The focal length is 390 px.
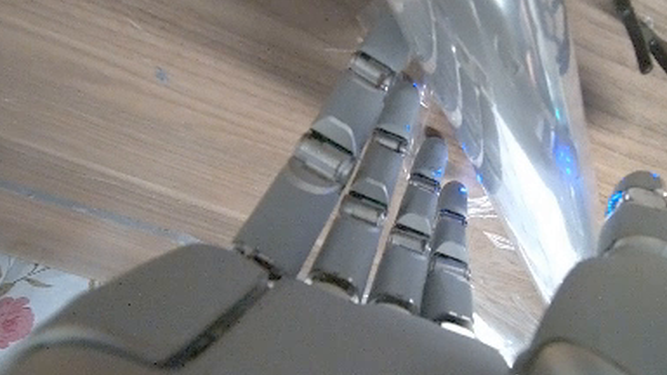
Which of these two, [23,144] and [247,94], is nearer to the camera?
[247,94]

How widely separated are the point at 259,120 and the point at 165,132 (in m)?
0.070

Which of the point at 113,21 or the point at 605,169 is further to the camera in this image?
the point at 113,21

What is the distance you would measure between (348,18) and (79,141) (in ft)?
0.738

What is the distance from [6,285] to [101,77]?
1.722 ft

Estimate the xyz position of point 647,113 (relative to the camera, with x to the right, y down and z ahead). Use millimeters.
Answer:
(126, -29, 133)

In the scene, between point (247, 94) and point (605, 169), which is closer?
point (605, 169)

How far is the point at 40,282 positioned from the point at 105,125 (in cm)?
46.0

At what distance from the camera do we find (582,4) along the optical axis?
115 mm

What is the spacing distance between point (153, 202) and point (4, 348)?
15.73 inches

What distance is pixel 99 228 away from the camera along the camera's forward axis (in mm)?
432

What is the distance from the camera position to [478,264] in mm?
269

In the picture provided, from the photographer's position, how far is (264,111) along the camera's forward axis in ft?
0.698

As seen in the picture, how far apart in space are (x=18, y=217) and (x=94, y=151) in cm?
23.4

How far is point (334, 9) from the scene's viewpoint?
0.499ft

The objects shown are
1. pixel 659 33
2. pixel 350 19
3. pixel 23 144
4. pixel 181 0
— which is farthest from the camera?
pixel 23 144

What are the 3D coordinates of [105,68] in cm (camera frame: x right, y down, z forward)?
(-10.7, -5.3, 22.9)

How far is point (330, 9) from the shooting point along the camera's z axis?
0.500 feet

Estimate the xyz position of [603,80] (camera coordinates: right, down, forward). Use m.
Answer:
(0.103, -0.039, 0.131)

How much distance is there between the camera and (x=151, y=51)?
206 mm

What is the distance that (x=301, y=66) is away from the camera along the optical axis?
0.181 meters

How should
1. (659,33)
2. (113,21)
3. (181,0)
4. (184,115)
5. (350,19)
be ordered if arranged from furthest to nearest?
1. (184,115)
2. (113,21)
3. (181,0)
4. (350,19)
5. (659,33)

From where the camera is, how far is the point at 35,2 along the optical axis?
8.14 inches
